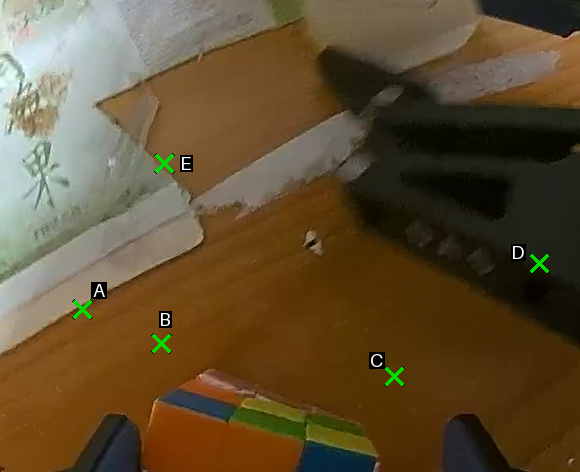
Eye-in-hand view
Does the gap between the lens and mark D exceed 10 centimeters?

No.

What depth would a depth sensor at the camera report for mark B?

16.5 centimeters.

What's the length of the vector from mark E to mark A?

5.9 centimeters.

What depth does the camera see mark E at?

17.5 centimeters.

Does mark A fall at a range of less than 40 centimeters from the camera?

Yes.

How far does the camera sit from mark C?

16.3 centimeters.

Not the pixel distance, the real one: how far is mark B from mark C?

8.0 centimeters.

